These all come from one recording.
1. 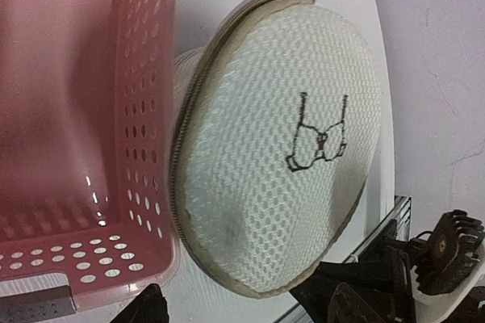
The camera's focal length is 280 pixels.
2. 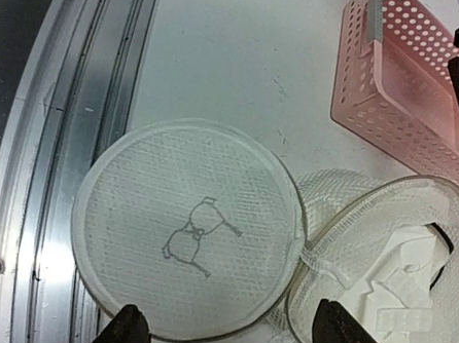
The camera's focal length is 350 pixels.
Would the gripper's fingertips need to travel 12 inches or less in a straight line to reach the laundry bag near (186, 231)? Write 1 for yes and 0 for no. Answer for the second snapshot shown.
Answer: 1
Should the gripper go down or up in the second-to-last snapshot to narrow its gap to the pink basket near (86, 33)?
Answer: up
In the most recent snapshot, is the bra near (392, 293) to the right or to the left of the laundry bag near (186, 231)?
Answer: right
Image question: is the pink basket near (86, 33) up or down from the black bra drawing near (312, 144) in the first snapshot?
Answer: up
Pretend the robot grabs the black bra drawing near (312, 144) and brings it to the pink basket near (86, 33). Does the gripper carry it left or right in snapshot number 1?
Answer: left
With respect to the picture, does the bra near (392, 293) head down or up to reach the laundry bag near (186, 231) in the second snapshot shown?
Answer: up
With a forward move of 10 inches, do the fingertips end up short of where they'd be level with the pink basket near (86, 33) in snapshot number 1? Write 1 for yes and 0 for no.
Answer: 0
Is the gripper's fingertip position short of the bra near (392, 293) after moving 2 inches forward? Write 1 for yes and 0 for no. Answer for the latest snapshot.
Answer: 1
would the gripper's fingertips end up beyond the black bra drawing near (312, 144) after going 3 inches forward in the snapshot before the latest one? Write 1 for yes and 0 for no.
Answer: 1
